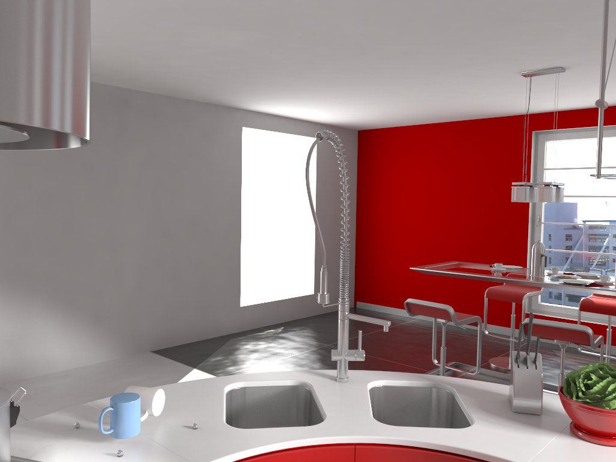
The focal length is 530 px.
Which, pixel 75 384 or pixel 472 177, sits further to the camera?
pixel 472 177

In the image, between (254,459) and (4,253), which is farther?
(4,253)

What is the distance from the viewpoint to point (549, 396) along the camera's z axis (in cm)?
187

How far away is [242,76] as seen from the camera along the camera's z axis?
179 inches

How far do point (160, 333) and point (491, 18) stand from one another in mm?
4217

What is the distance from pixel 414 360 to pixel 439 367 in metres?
0.39

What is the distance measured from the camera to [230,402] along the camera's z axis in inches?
76.4

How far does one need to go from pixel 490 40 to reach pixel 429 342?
3552 millimetres

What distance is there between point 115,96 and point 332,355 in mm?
3973

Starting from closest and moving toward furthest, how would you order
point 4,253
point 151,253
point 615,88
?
point 4,253 < point 615,88 < point 151,253

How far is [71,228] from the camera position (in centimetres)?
477

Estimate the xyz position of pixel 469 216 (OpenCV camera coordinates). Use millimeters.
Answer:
(2015, -184, 6656)

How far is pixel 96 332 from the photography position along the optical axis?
499 centimetres

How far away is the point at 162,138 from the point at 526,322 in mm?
3833

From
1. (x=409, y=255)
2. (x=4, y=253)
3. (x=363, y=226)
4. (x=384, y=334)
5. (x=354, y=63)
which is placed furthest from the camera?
(x=363, y=226)

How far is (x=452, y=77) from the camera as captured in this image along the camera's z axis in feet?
14.6

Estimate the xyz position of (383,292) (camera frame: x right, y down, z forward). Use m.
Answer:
(1.07, 0.87, 7.56)

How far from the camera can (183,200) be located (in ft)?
18.5

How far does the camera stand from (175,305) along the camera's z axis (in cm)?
562

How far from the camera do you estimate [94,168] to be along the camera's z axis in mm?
4895

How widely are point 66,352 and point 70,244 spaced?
0.97 metres

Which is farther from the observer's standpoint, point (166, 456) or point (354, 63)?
point (354, 63)

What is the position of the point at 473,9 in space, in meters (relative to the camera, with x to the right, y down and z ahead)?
(0.89, -1.20, 2.88)
